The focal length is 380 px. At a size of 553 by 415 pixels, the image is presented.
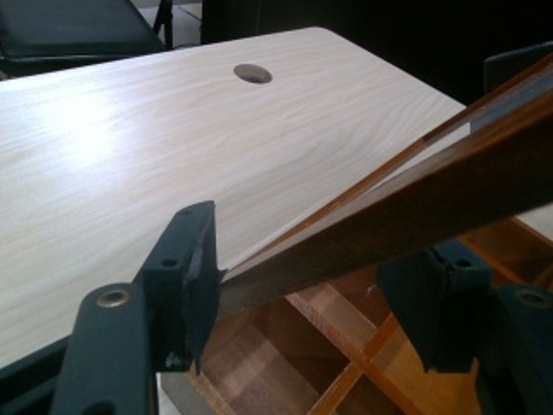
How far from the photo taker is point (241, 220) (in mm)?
294

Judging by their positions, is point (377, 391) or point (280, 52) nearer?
point (377, 391)

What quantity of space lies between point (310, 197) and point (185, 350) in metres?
0.27

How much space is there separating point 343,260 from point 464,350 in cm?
3.3

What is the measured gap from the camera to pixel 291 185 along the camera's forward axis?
337mm

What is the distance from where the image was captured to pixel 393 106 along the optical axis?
498 millimetres

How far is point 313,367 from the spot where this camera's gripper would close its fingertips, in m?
0.12

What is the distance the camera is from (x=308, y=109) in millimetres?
439

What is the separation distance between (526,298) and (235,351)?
18.1 centimetres

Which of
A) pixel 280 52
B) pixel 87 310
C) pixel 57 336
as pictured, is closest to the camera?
pixel 87 310

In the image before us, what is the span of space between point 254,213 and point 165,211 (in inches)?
2.77

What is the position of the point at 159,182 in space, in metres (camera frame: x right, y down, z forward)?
(-0.095, -0.020, 0.302)

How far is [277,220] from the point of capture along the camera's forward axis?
0.997ft

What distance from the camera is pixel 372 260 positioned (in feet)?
0.21

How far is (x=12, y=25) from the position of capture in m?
0.85

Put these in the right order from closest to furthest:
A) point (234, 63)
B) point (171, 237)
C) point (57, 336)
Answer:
point (171, 237) → point (57, 336) → point (234, 63)

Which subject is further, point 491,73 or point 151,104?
point 151,104

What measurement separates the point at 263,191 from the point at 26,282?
0.18m

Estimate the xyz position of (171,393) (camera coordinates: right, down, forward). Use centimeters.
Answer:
(-5.3, 9.4, 18.7)

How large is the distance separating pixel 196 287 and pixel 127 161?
259 millimetres

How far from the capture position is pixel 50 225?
0.818 feet

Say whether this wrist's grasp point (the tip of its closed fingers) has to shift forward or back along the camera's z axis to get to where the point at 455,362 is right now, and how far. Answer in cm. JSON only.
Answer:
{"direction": "back", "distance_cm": 3.8}

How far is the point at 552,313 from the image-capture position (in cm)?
6.3

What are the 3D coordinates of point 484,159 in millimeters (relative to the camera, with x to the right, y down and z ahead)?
(23, -5, 43)

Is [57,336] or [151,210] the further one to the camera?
[151,210]

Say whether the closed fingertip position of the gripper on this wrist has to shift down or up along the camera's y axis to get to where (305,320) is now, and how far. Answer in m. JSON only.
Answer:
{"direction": "down", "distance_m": 0.050}

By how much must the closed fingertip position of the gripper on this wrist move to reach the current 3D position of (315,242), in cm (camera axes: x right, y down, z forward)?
(0.2, -0.1, -4.7)
